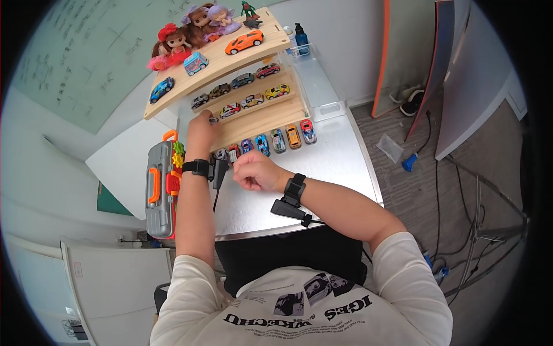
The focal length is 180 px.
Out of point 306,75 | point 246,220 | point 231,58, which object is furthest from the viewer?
point 306,75

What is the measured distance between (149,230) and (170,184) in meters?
0.140

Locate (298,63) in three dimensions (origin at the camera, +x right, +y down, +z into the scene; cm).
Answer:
(12.0, -39.2, 53.4)

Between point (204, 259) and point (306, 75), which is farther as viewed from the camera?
point (306, 75)

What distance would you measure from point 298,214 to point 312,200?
43 millimetres

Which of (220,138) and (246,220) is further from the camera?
(220,138)

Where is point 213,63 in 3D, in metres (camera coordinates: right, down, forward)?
(-0.091, -0.196, 0.262)

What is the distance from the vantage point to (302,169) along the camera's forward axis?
16.45 inches

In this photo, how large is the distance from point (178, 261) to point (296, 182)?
0.286 m

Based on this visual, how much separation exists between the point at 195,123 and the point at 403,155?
1.229 m

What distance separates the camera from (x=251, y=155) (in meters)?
0.361

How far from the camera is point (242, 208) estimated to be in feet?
1.463

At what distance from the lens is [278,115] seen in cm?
47.3

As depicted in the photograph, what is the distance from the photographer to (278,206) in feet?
1.169

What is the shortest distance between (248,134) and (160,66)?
12.11 inches

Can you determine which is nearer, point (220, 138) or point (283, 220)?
point (283, 220)

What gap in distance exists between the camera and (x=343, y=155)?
39.3 centimetres

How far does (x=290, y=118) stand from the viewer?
0.466 m

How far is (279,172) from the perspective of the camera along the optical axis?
355mm

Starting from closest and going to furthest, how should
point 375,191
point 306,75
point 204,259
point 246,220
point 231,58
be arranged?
point 231,58 < point 204,259 < point 375,191 < point 246,220 < point 306,75

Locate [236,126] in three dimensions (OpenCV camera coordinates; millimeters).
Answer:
(-85, -135, 503)

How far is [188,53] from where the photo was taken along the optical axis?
0.310m

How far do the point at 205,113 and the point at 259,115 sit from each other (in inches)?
6.01
